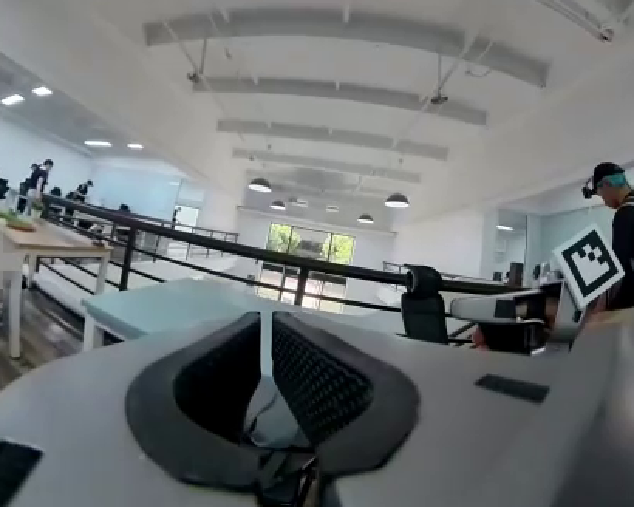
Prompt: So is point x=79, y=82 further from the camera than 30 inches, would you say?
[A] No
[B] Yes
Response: B

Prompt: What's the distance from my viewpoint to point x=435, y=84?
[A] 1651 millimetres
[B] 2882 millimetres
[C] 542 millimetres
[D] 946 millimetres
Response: B

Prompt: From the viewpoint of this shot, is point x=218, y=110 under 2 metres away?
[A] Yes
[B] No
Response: B

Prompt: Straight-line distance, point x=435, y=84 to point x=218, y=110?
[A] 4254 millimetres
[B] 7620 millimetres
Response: A

